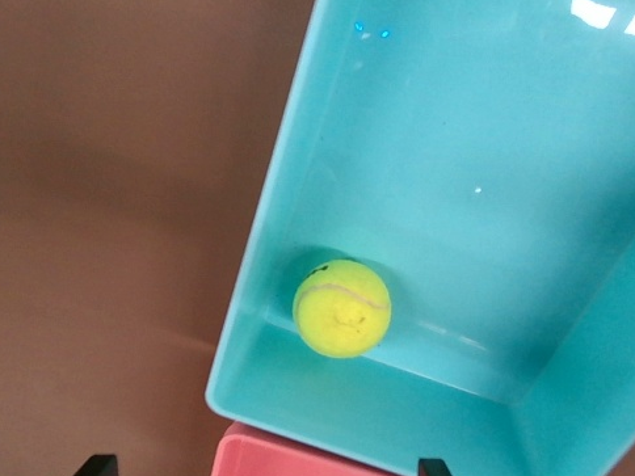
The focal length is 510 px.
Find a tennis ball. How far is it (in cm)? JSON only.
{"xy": [343, 302], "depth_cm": 30.8}
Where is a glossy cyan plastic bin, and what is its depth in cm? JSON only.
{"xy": [500, 139], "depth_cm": 29.9}
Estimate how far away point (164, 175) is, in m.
0.34
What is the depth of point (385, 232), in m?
0.34
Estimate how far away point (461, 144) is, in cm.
30.4
